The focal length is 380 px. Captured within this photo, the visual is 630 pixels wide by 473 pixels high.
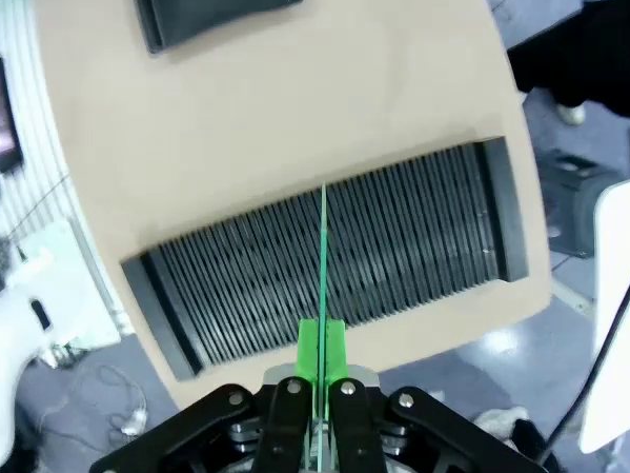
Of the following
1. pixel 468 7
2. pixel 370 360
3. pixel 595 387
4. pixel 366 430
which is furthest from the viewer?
pixel 595 387

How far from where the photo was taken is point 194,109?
0.42 meters

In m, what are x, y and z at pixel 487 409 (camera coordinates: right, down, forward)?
(0.855, 0.851, 1.591)

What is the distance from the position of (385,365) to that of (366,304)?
110 mm

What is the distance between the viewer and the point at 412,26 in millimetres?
396

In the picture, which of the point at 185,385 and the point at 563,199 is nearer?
the point at 185,385

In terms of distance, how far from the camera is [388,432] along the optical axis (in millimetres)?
97

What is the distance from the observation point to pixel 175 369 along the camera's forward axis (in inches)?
17.83

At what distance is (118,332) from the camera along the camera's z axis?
630mm

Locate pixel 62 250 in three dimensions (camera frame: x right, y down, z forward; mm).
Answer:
(-467, 24, 588)

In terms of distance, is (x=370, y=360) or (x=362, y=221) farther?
(x=370, y=360)

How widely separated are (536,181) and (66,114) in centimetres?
64.3

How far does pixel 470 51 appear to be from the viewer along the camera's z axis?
402 mm

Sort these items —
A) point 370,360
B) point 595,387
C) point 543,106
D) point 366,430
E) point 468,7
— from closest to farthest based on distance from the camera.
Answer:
1. point 366,430
2. point 468,7
3. point 370,360
4. point 595,387
5. point 543,106

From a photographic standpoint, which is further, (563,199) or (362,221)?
(563,199)

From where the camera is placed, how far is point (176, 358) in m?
0.45

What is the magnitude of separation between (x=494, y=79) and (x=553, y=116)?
3.804 ft

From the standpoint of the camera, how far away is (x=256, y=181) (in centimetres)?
44.3

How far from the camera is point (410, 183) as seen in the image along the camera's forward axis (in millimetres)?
421

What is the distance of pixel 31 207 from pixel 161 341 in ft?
1.38

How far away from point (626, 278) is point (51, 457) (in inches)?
115.54

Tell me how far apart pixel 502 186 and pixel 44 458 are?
2883 mm

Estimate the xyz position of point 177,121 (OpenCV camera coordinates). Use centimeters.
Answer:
(-16.8, -14.0, 42.3)
